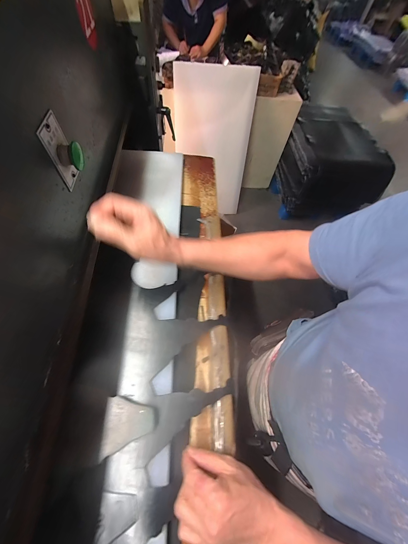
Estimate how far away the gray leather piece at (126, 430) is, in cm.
32.1
